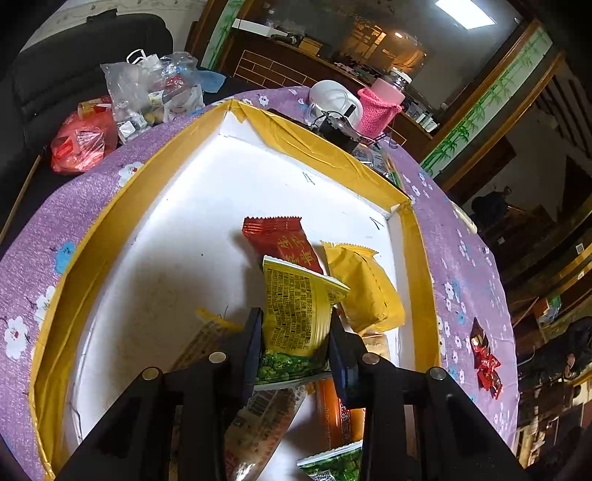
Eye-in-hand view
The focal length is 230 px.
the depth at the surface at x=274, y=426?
About 8.9 cm from the camera.

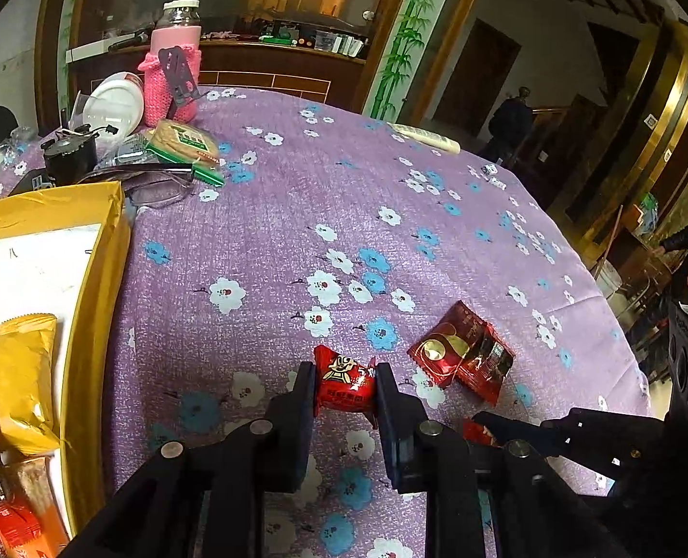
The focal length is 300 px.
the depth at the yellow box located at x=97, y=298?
About 10.8 cm from the camera.

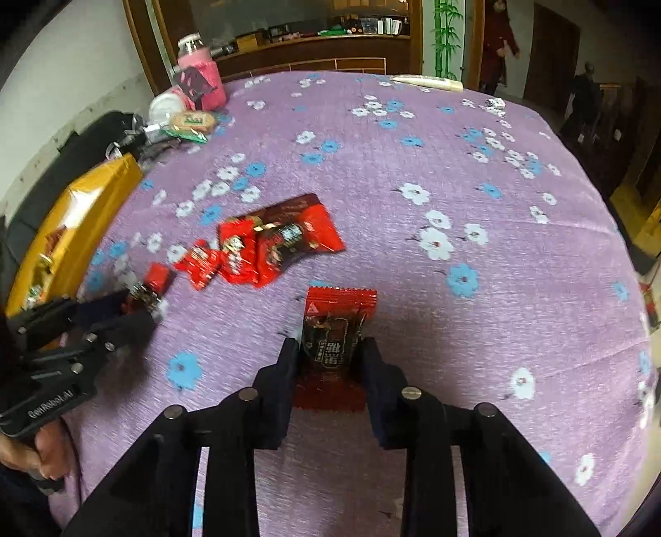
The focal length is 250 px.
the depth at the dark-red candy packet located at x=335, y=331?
About 11.8 cm from the camera.

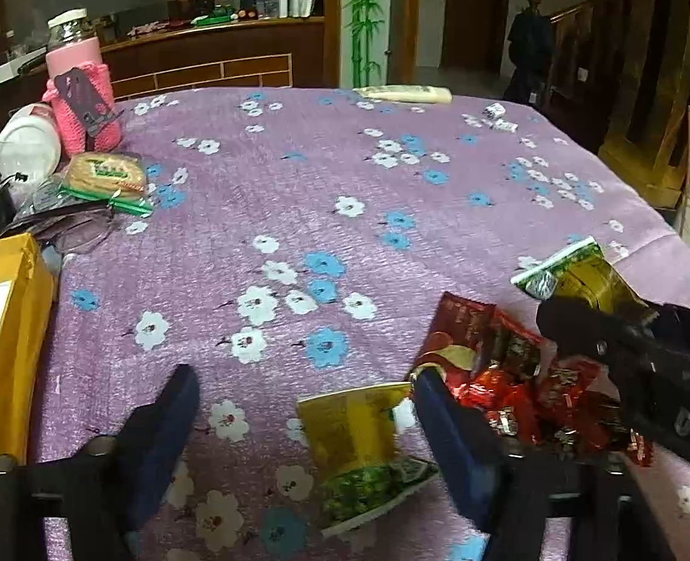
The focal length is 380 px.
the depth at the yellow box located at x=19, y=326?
About 14.0 cm from the camera.

